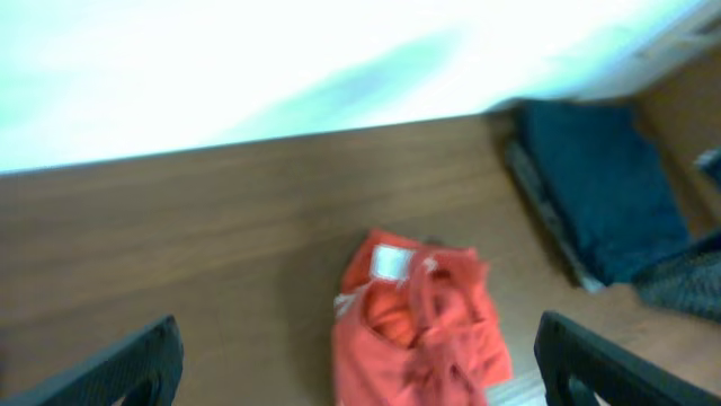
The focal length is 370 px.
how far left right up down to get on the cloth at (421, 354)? 6.1 cm right and 22.4 cm down in the gripper's frame.
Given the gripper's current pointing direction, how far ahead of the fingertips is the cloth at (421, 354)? About 19.1 cm, forward only.
